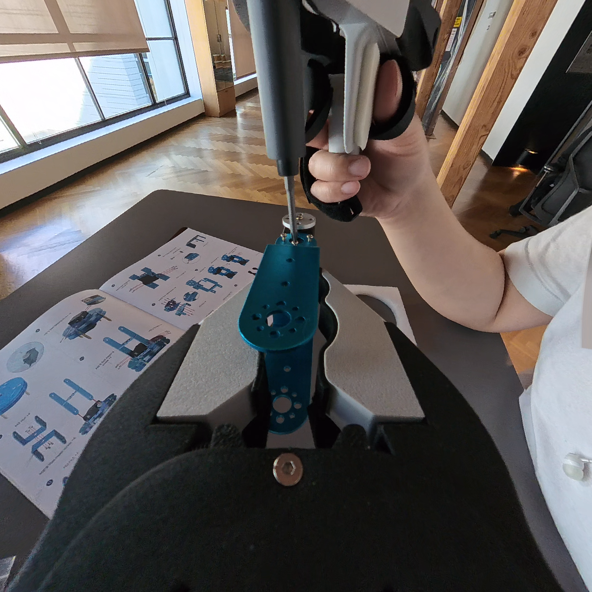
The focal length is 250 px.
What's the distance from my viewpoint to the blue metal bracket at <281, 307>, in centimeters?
8.9
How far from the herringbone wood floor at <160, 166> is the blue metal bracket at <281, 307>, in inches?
166.4
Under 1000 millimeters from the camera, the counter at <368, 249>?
Yep
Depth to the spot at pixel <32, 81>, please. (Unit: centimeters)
272.7
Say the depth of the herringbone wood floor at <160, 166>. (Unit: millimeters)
3430
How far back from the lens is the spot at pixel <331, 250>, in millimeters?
503
